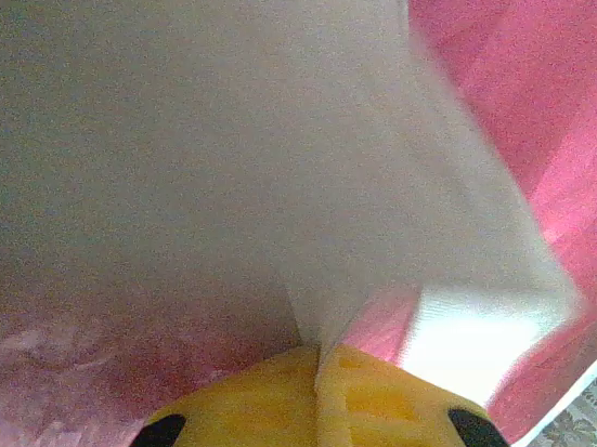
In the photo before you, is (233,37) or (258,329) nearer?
(233,37)

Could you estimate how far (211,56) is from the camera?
0.064 meters

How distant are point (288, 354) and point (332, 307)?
0.016m

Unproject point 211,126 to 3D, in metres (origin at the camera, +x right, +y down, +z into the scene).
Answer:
(-0.014, -0.016, 0.070)

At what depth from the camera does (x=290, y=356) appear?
3.38 inches

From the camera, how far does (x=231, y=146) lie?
0.073 m

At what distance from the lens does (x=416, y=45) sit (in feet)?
0.260

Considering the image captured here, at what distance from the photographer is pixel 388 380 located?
0.242 ft

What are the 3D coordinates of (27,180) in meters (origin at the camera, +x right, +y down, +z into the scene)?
(-0.040, -0.006, 0.062)

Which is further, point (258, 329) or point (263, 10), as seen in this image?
point (258, 329)

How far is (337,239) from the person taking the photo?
0.294ft

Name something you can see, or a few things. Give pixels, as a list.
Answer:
- red paper (543,69)

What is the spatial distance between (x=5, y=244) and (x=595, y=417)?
688mm

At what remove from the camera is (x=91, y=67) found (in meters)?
0.058

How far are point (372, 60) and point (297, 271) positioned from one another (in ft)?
0.144

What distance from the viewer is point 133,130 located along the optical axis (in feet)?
0.215

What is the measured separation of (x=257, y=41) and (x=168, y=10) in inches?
0.55

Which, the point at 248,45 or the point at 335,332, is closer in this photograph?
the point at 248,45
